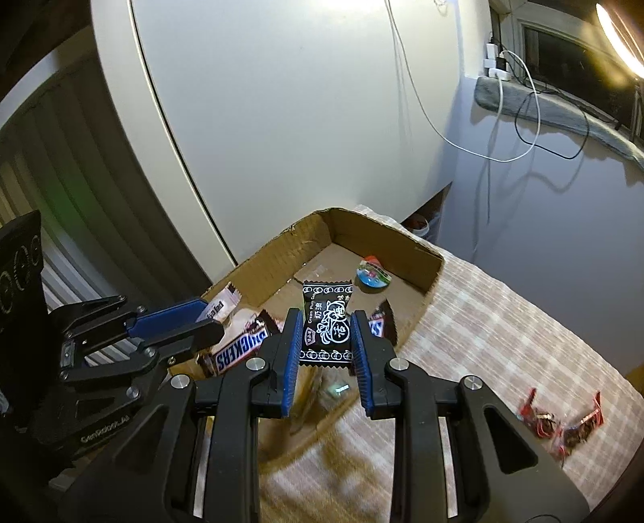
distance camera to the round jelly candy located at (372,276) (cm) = 27
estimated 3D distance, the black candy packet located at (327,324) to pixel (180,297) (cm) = 41
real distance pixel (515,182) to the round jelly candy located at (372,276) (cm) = 53
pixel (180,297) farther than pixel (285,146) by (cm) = 14
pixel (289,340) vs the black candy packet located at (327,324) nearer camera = pixel (289,340)
